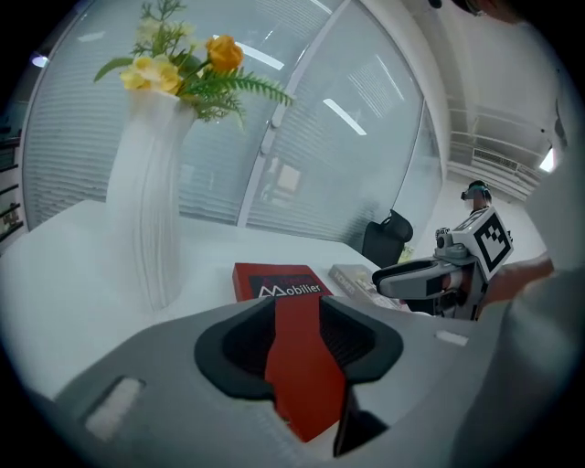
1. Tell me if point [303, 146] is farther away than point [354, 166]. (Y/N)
N
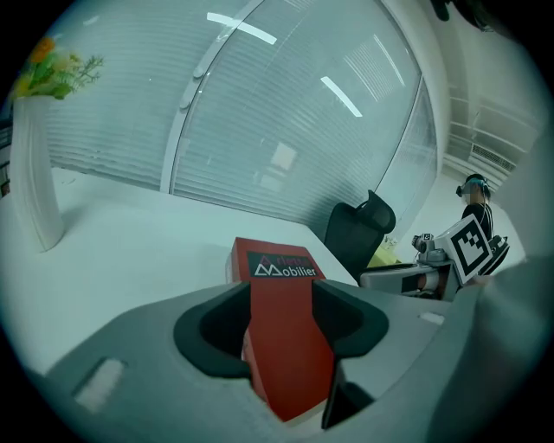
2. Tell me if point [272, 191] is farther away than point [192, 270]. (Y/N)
Y
